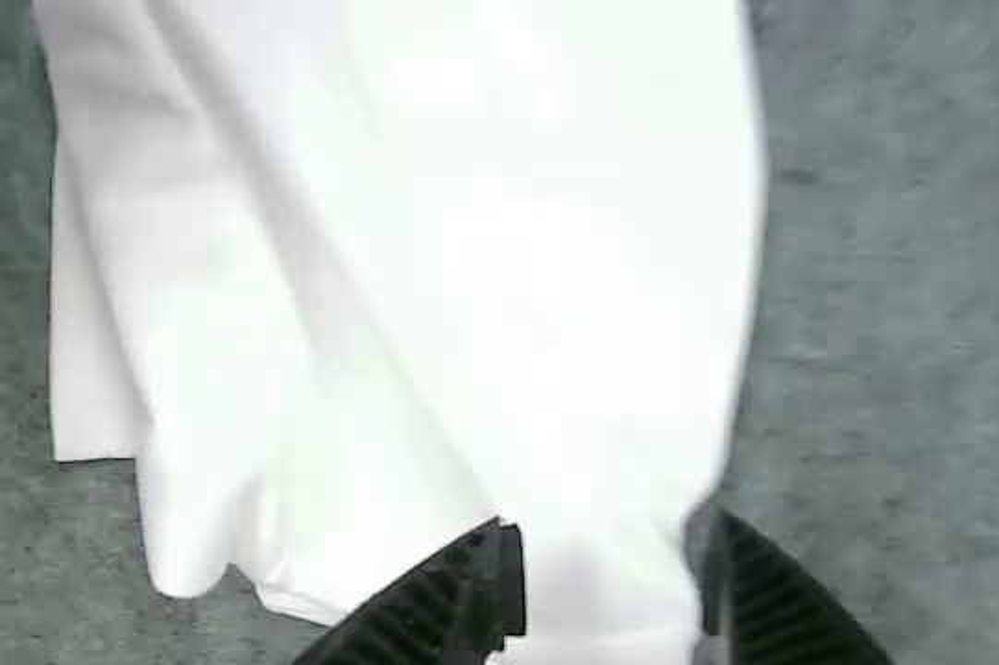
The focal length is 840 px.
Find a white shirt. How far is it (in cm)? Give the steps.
Pixel: (464, 278)
Edge pixels: (50, 362), (743, 362)
Span in the image = 743 - 50 = 693 px
True span ≈ 16.3 cm
Distance from the camera = focal length · true span / span in the image = 840 · 16.3 / 693 = 19.8 cm
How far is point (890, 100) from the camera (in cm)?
20.5
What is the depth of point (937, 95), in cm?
20.7
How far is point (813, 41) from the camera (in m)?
0.198
